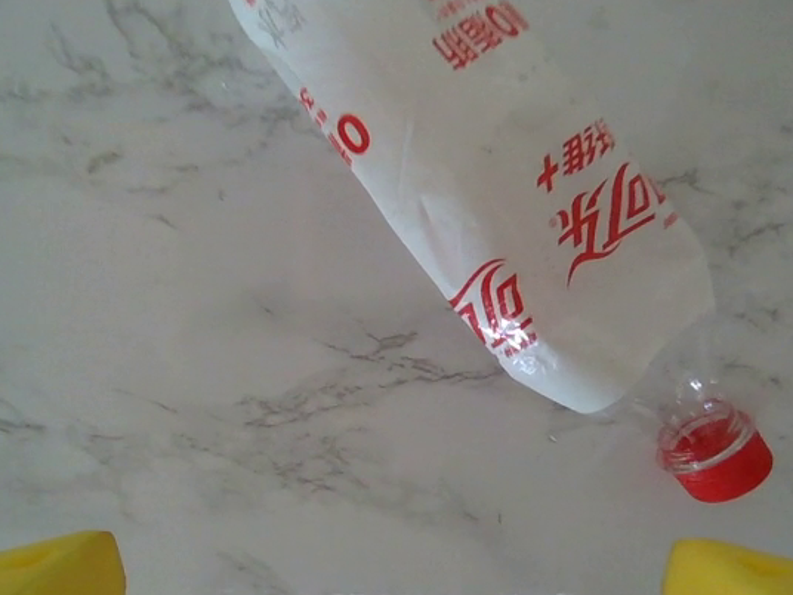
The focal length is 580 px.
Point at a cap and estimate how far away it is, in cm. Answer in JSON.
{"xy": [727, 462], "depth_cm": 17.7}
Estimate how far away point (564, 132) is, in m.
0.17
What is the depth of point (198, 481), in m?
0.22
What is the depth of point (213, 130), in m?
0.22
